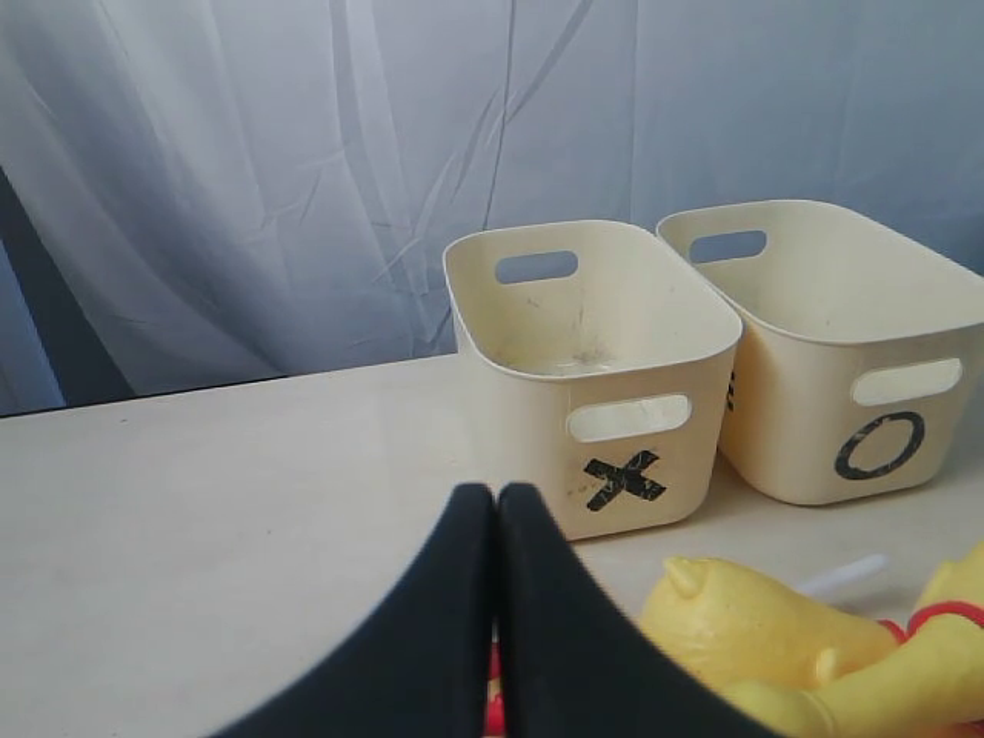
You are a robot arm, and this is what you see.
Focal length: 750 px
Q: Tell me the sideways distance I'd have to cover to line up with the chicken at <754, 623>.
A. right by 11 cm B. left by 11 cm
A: A
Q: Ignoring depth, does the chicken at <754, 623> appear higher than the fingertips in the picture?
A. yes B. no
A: B
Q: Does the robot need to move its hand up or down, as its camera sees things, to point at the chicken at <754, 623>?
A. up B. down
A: B
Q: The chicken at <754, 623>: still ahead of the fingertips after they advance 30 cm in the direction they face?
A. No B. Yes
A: A
